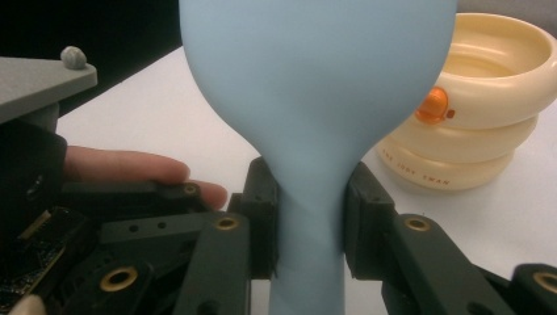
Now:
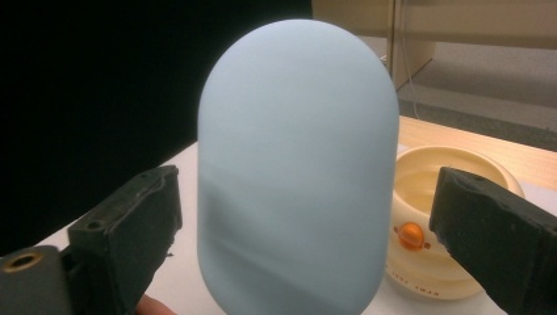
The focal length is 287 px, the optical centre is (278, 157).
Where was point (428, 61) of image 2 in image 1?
out of view
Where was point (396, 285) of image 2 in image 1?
[399, 180]
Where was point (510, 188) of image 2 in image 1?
[556, 45]
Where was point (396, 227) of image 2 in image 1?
hidden
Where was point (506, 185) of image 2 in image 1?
[550, 44]
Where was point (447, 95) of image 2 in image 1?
hidden
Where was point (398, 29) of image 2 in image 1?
out of view
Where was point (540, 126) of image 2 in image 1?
hidden
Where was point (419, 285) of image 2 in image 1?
[429, 173]
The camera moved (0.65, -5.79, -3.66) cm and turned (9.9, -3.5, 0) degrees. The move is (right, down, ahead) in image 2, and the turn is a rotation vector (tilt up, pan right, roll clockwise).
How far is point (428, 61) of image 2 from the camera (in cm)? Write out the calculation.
In image 1: out of view, so can't triangulate
Depth by eye: about 204.9 cm
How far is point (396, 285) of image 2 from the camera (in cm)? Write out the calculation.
In image 1: (399, 180)
Lens distortion: small
Without the rotation = (399, 180) rotated by (-9.9, 3.5, 0) degrees = (424, 233)
Disparity in y = 233 - 285 = -52 px
Pixels from centre = 233 - 157 = 76 px
Depth = (focal length * move down - pixels from centre * move ahead) / disparity = (287 * (-5.79) - 76 * (-3.66)) / (-52) = (-1661.73 - (-278.16)) / (-52) = -1383.57 / (-52) = 26.6 cm
